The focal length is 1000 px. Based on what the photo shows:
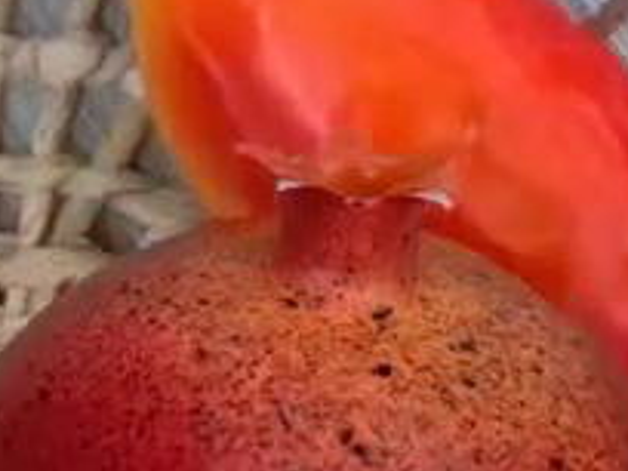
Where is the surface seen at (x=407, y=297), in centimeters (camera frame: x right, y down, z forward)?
(0.8, 0.6, 9.0)

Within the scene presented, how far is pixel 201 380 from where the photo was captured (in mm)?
82

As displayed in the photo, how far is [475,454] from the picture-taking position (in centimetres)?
8.2

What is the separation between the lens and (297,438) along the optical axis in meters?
0.08

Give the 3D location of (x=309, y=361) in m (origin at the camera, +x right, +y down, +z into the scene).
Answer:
(-0.001, 0.011, 0.084)

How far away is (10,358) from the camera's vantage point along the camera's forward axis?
3.64 inches

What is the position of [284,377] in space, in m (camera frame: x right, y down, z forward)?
(-0.003, 0.012, 0.082)

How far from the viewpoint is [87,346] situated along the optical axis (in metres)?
0.09

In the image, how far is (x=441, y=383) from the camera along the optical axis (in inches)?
3.34

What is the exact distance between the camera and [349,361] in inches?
3.31

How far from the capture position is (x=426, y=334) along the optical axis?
87mm

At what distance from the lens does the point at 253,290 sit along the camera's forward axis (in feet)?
0.29
